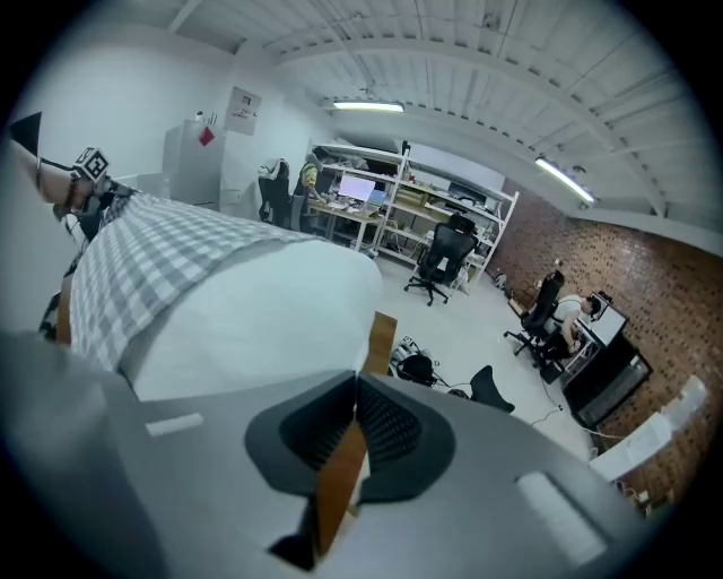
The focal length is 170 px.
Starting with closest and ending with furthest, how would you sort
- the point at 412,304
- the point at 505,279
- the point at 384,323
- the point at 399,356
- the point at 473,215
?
the point at 384,323 < the point at 399,356 < the point at 412,304 < the point at 473,215 < the point at 505,279

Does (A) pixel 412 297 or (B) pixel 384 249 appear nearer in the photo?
(A) pixel 412 297

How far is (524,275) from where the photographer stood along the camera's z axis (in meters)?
2.749

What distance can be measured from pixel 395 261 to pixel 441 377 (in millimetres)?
2088

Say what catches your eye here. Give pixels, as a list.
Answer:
- tan tag (379,340)

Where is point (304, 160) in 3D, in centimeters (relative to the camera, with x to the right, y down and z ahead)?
(-102.0, -221.4, 250.9)

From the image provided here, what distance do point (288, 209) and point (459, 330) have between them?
7.023 feet

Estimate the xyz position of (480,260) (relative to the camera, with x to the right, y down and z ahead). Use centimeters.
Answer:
(174.5, -40.7, 227.9)

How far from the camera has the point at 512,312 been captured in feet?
8.001

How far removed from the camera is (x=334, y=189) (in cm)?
245.5

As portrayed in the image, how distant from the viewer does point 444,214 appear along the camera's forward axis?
90.54 inches

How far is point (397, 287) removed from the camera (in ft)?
6.891

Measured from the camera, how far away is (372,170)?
12.036 ft

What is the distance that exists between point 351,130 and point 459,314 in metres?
3.772

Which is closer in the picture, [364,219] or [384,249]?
[364,219]

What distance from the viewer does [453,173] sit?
2114 millimetres

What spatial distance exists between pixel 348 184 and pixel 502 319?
301.2 centimetres

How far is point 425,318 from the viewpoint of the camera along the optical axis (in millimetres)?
1696
